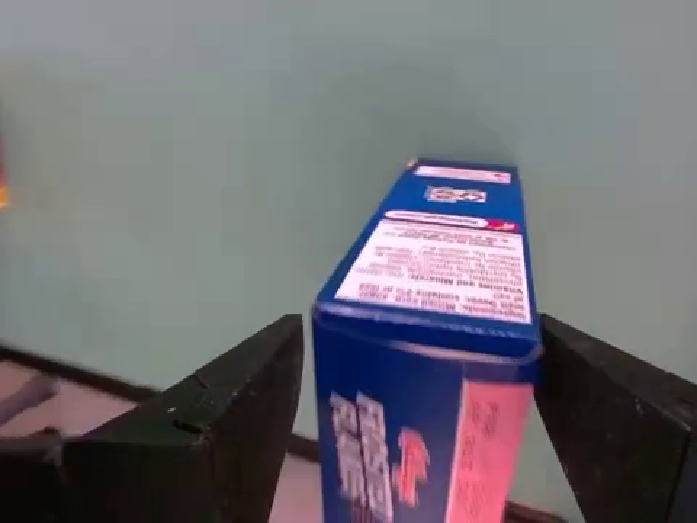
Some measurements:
### I'm wondering how far pixel (491,331) is from pixel (667,298). I need it in cm. Digits only.
16.4

### I'm wondering how far pixel (397,157) is from pixel (141,313). I need it in cm. Digits only.
17.8

### I'm wondering how far pixel (389,339) is from pixel (253,327). I need it in cm. Digits only.
19.2

### What's the z-distance of pixel (253,327) from the camera? I need it in cm. Digits only.
26.7

### Tell me if pixel (667,298) is nearer to the camera than 9.9 cm.
no

